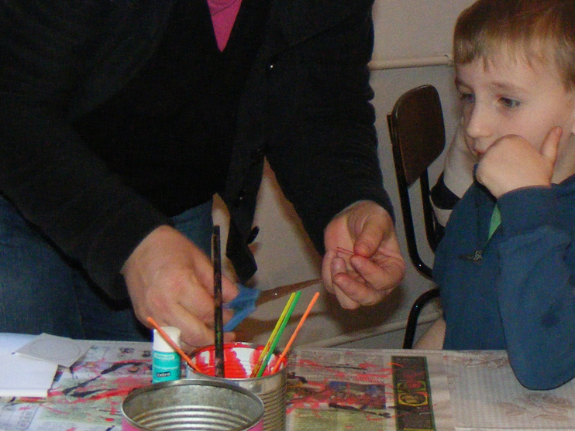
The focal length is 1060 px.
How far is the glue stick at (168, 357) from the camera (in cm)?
98.9
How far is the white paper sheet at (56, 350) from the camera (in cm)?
113.8
